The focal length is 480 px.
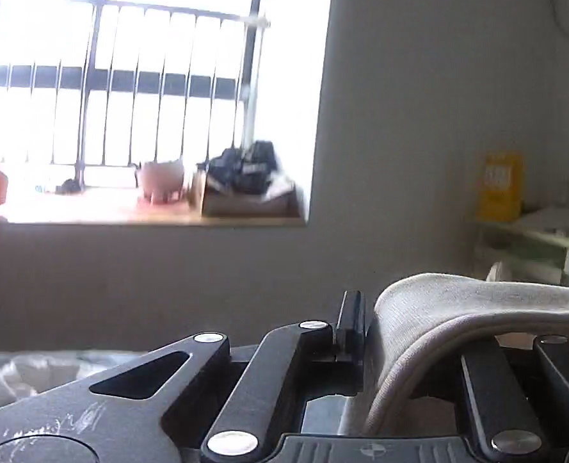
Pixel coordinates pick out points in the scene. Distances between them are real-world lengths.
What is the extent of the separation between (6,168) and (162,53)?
879mm

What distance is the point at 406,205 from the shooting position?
173.5 centimetres

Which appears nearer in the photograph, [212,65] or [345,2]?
[345,2]

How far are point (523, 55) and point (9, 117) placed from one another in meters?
2.306

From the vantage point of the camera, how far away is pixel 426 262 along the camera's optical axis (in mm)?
1806

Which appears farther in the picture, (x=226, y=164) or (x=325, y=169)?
(x=226, y=164)

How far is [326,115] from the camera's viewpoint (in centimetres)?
157.6

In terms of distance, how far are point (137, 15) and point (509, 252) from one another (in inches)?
74.37

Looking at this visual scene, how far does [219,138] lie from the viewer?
2.192 metres

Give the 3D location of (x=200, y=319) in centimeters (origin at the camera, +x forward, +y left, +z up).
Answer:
(155.6, 28.3, -29.2)

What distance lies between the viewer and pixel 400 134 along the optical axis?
1675 mm

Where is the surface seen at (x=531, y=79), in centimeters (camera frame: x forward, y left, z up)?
(184.1, -108.3, 67.6)

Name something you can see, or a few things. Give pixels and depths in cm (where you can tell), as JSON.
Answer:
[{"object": "bright barred window", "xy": [118, 40]}, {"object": "yellow box", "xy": [498, 184], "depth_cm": 168.3}]

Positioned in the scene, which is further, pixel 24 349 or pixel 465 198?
pixel 465 198

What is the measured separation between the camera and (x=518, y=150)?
1.861 metres

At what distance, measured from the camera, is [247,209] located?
169.1cm

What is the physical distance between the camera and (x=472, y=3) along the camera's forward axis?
1.679 m

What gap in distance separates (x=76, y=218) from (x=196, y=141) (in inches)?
32.94
